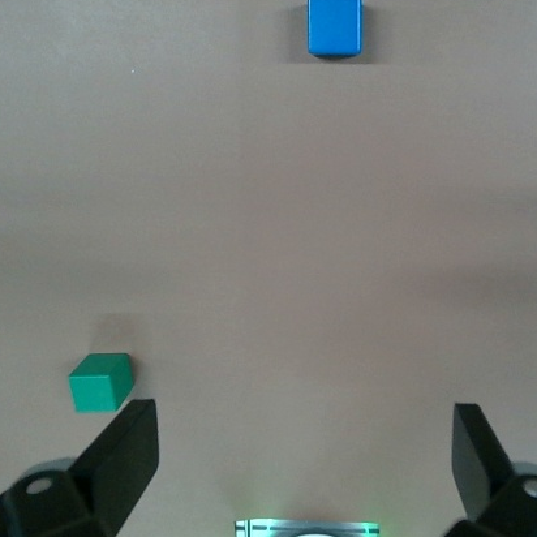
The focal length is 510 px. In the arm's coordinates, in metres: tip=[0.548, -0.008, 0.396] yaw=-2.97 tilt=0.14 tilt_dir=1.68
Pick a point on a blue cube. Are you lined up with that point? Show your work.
Blue cube: pixel (336, 26)
Spot straight below the gripper: (332, 193)
Gap right in the picture: about 0.008 m
Gap up in the picture: about 0.163 m
Picture right, in the arm's axes = (cos(yaw), sin(yaw)) = (cos(-2.97), sin(-2.97)) = (-0.985, -0.171)
Picture up, in the arm's axes = (-sin(yaw), cos(yaw)) = (0.171, -0.985)
Move = gap right * picture right + gap up * picture up = 0.008 * (-0.985, -0.171) + 0.163 * (0.171, -0.985) = (0.020, -0.162) m
Goal = tip + move = (0.548, -0.008) + (0.020, -0.162) = (0.568, -0.170) m
Distance to move = sqrt(0.020^2 + (-0.162)^2) = 0.163 m
Lined up (within 0.02 m)? 0.163 >= 0.02, so no
